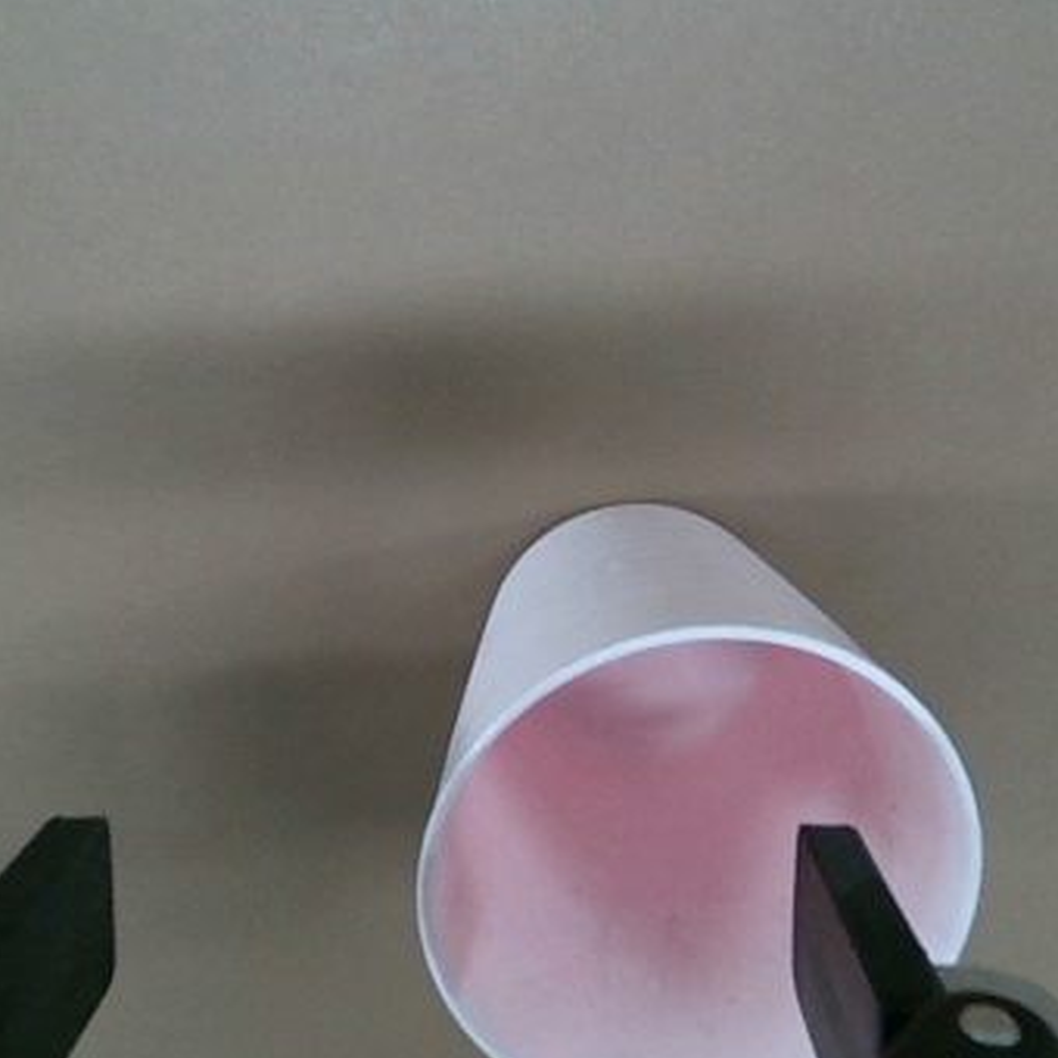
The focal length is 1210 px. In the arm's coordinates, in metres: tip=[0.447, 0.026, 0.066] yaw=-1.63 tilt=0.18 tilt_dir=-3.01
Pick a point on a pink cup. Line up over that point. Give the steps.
Pink cup: at (664, 711)
Where the gripper would land: (457, 847)
Offset right in the picture ≈ 0.038 m
Offset up in the picture ≈ -0.020 m (measured in the arm's xy plane; from this camera angle, the point appears above the landing spot)
Picture right, in the arm's axes = (cos(yaw), sin(yaw)) = (cos(-1.63), sin(-1.63)) = (-0.059, -0.998)
Picture up, in the arm's axes = (-sin(yaw), cos(yaw)) = (0.998, -0.059)
Move = offset right · picture right + offset up · picture up = 0.038 · (-0.059, -0.998) + (-0.020) · (0.998, -0.059) = (-0.022, -0.037) m
New position = tip + move = (0.447, 0.026) + (-0.022, -0.037) = (0.425, -0.011) m
Distance to move = √((-0.022)² + (-0.037)²) = 0.043 m
Lined up to begin with (within 0.02 m)? 0.043 ≥ 0.02, so no
